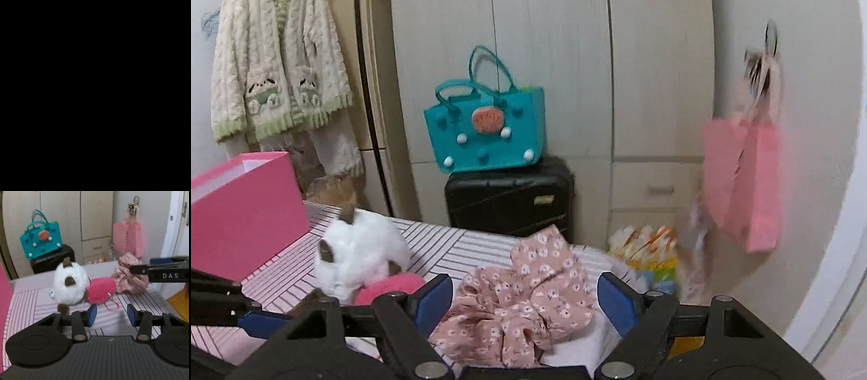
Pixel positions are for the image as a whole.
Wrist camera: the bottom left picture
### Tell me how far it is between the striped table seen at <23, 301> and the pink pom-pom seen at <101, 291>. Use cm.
19.3

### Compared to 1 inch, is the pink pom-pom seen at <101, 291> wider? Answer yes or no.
yes

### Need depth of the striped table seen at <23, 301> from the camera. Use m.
0.190

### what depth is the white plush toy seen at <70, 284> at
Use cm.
17.1

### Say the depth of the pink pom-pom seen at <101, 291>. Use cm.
19.8

